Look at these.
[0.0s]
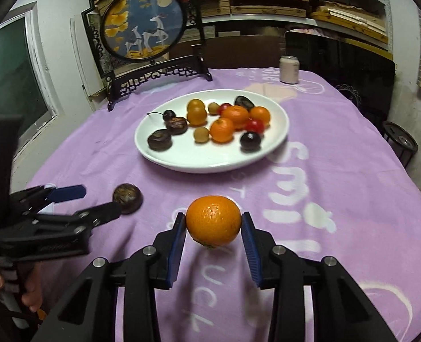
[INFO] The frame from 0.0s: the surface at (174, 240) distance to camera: 9 cm
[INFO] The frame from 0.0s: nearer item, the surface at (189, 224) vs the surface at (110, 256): the surface at (189, 224)
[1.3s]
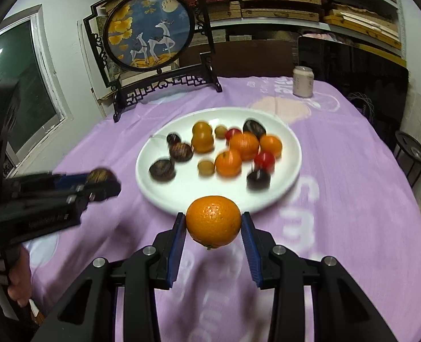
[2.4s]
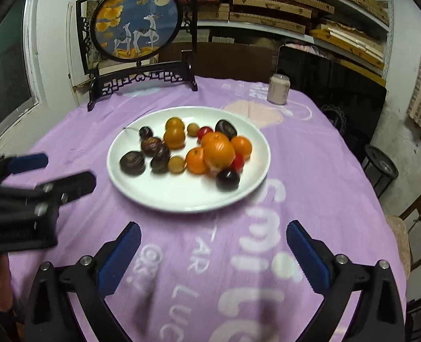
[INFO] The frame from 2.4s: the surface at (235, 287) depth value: 15 cm
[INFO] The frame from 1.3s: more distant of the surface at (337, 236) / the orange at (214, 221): the surface at (337, 236)
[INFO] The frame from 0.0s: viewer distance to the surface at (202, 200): 12 cm
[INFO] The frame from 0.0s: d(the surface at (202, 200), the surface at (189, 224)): 2 cm
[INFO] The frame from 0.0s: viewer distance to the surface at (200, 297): 12 cm
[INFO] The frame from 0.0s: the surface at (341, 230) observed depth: 14 cm
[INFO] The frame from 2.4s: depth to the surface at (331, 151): 31 cm
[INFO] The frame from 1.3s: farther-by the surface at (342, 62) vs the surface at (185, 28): 119 cm
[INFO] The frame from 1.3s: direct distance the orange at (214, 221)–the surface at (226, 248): 9 cm
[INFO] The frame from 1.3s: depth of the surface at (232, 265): 16 cm
